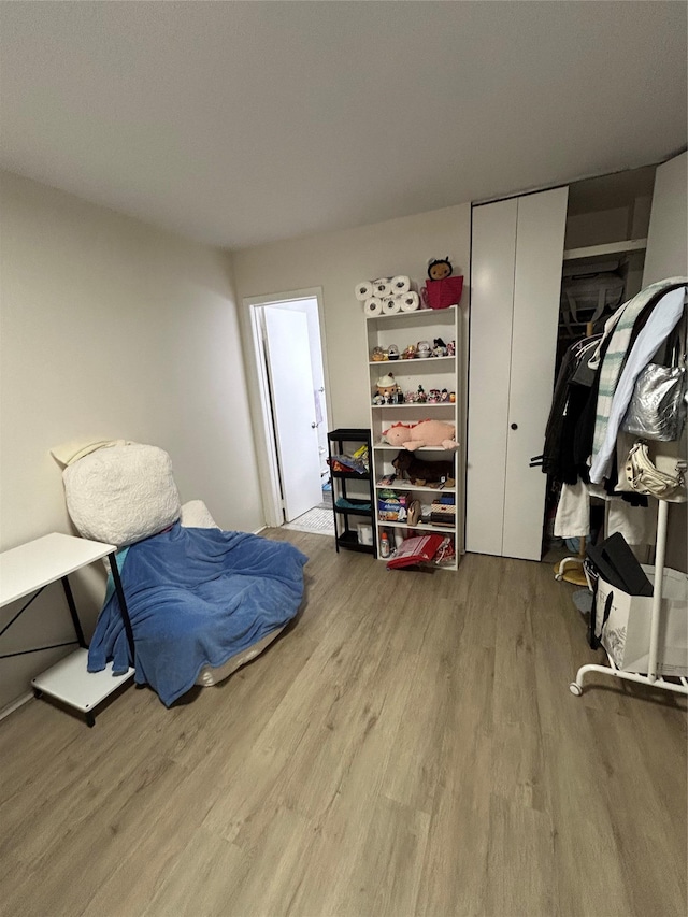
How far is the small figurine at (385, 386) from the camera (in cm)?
283.2
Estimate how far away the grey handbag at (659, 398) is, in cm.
132.6
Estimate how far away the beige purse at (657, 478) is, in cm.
139.1
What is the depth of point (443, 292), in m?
2.47
